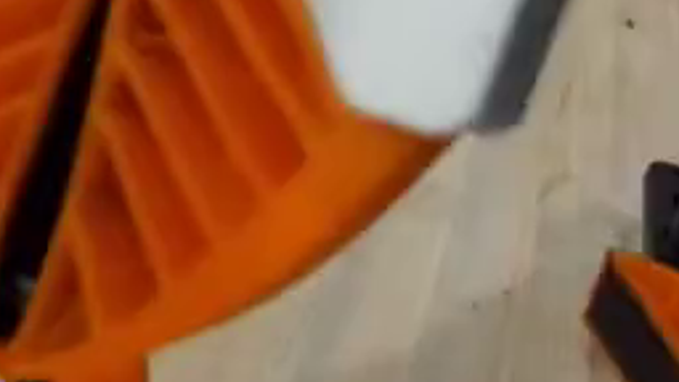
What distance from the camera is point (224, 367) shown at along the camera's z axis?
0.403m

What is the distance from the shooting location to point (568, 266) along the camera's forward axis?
52.4 cm

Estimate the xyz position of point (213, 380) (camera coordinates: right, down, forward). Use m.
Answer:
(-0.052, 0.079, 0.395)

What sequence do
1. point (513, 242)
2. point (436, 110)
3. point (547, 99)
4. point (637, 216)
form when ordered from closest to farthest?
point (436, 110) < point (513, 242) < point (637, 216) < point (547, 99)

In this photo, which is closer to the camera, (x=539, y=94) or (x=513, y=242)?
(x=513, y=242)

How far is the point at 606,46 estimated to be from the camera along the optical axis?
2.601 ft

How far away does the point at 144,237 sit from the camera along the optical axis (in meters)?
0.122

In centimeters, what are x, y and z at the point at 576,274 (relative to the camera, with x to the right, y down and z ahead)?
(11.7, 4.3, 52.0)

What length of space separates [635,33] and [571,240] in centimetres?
33.4

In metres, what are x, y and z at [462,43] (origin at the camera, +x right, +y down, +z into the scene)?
(0.012, -0.015, 0.102)

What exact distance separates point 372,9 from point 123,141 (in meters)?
0.038

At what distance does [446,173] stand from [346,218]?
46.7cm

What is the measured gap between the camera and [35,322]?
128 millimetres

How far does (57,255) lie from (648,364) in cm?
13.9

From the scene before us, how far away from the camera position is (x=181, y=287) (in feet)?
0.394

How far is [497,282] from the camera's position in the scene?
1.635 ft

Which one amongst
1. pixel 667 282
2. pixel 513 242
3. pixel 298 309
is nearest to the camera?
pixel 667 282

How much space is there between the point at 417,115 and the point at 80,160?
4.7cm

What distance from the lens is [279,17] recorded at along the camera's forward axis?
11.8 cm

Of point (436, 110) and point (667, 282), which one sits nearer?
point (436, 110)

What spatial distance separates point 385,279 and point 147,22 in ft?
1.199

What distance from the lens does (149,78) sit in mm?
122
